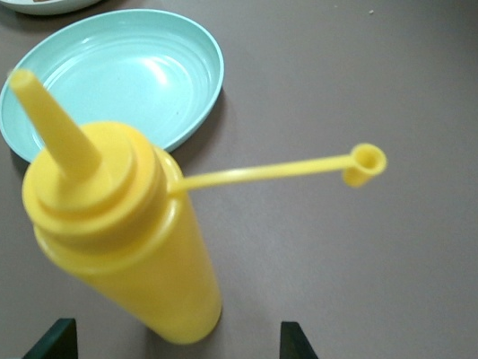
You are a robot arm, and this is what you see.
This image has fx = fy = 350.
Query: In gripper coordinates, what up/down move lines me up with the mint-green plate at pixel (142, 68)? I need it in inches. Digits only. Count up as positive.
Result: 6.6
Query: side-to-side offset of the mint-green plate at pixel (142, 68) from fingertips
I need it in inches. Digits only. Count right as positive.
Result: -1.9
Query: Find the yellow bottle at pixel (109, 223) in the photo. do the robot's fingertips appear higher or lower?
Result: lower
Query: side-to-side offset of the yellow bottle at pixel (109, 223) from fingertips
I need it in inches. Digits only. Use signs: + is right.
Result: -0.5
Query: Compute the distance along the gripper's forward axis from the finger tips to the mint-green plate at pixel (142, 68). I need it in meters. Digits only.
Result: 0.191
